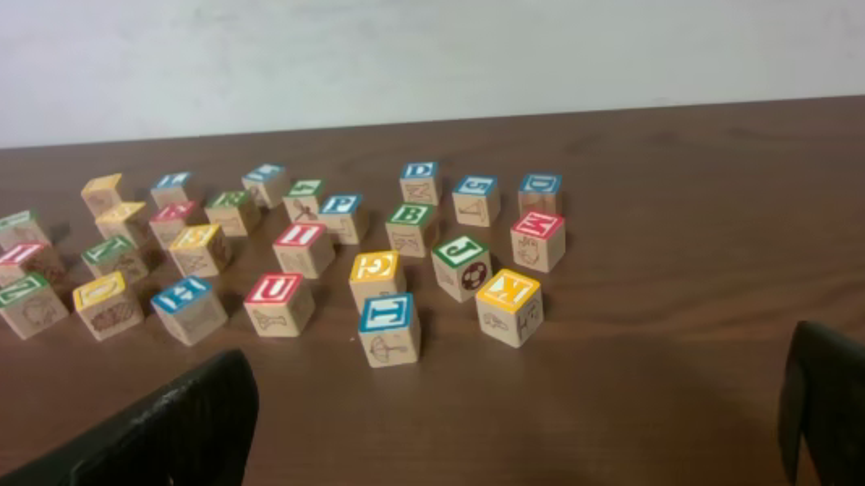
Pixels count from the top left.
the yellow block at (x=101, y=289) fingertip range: 39.1 centimetres
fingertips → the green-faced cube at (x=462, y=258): 25.9 centimetres
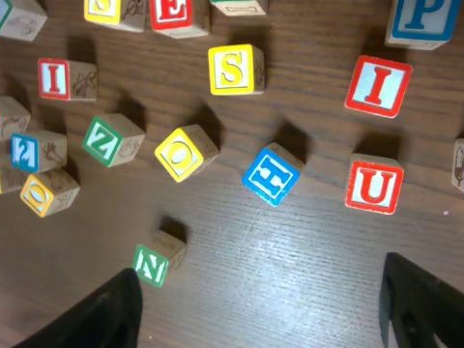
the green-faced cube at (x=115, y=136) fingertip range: 18.5 centimetres
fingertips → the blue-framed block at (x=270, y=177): 11.9 centimetres
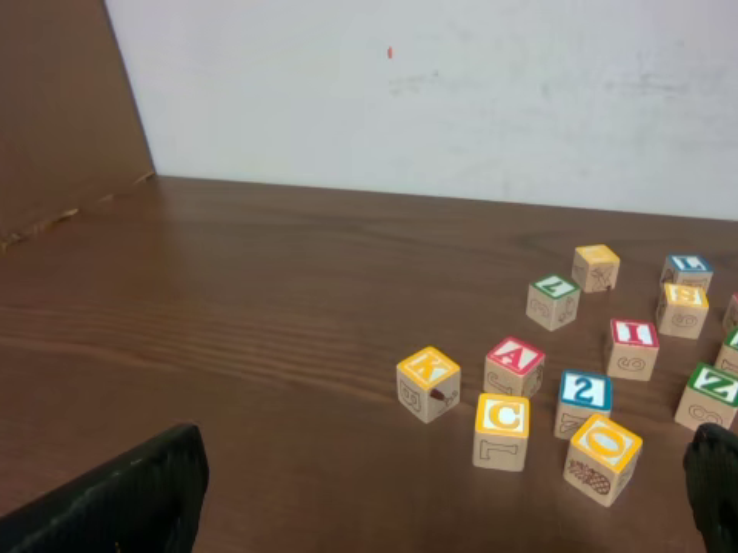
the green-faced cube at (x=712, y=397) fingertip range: 26.0 centimetres
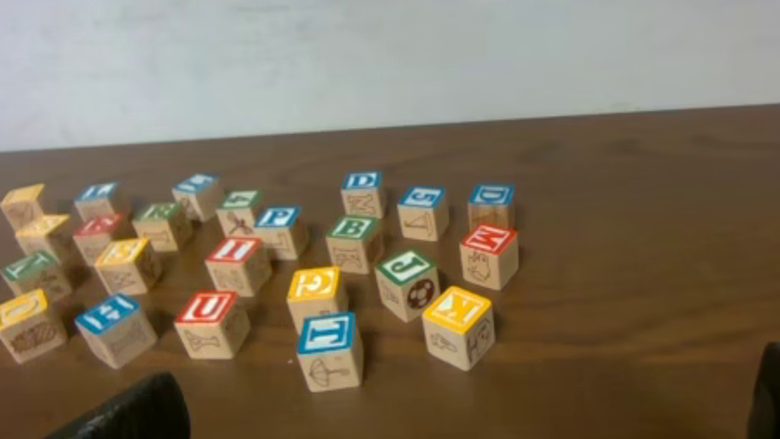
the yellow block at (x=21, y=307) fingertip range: 39.1 centimetres
